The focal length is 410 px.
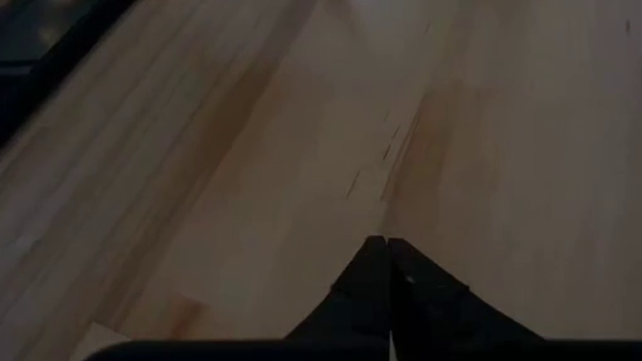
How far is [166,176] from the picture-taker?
0.263m

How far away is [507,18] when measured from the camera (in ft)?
0.717

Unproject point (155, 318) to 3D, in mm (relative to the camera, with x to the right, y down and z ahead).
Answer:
(-79, 66, 200)

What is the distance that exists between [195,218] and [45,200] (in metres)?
0.148

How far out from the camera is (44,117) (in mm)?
392

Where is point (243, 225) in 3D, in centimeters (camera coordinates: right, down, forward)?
(-3.9, 2.3, 21.1)

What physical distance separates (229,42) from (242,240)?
0.191 meters

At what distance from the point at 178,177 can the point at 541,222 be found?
203mm

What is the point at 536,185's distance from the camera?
15.7cm

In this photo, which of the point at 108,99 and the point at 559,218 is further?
the point at 108,99

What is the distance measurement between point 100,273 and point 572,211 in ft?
0.781

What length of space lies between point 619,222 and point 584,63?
3.31 inches

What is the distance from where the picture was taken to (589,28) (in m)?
0.191

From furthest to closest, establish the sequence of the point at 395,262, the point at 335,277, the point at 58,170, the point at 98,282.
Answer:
1. the point at 58,170
2. the point at 98,282
3. the point at 335,277
4. the point at 395,262

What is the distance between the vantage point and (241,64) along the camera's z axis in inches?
12.00

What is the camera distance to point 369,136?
0.210 meters

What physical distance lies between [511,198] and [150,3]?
0.441m

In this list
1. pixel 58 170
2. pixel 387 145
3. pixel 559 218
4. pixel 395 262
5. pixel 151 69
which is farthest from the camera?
pixel 151 69

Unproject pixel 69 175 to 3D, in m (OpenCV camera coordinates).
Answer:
(-0.182, -0.003, 0.312)

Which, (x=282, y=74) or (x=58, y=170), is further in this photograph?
(x=58, y=170)

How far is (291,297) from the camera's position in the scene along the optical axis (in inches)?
6.90

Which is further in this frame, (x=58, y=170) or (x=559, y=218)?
(x=58, y=170)

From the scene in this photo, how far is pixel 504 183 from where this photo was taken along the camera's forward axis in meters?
0.164
